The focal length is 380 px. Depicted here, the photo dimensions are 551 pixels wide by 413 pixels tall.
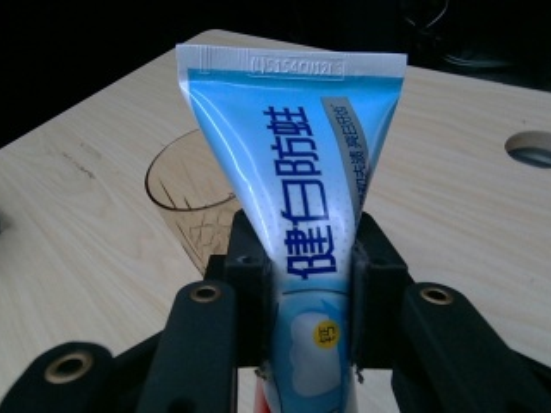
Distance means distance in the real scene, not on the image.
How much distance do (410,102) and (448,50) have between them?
56.66 inches

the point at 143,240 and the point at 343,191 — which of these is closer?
the point at 343,191

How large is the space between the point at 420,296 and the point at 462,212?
244 mm

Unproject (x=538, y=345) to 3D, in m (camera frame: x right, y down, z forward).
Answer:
(0.148, 0.078, 0.215)

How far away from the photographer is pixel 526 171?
30.1 cm

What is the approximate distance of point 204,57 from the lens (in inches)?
3.61

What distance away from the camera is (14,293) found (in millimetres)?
313

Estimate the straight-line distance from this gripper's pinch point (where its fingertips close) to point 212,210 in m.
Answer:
0.090

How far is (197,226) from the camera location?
20.2 cm

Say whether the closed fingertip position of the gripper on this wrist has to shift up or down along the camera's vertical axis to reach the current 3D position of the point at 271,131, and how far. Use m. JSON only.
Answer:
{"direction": "up", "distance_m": 0.024}

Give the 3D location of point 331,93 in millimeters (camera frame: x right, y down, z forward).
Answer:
(14, -29, 97)

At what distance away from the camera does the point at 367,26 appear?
52.58 inches

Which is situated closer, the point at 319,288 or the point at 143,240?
the point at 319,288

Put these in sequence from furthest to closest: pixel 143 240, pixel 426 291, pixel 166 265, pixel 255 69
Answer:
pixel 143 240
pixel 166 265
pixel 255 69
pixel 426 291

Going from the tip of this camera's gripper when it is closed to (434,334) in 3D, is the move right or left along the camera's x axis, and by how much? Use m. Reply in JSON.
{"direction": "right", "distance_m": 0.020}

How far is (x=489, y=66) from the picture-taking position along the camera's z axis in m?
1.525

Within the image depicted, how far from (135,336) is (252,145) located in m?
0.227

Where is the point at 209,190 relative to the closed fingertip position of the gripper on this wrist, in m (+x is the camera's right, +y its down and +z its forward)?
(-0.050, -0.018, 0.143)

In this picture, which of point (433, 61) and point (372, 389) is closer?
point (372, 389)

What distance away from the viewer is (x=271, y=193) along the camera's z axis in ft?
0.281

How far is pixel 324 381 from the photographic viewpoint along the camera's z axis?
0.083 meters

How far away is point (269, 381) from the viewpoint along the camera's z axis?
0.278ft

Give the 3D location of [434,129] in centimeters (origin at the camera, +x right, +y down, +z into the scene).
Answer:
(14.9, -7.2, 35.5)

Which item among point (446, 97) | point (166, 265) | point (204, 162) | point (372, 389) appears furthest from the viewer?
point (446, 97)

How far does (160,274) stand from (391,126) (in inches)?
10.08

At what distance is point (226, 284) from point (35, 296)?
1.013 ft

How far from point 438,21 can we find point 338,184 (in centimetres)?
165.5
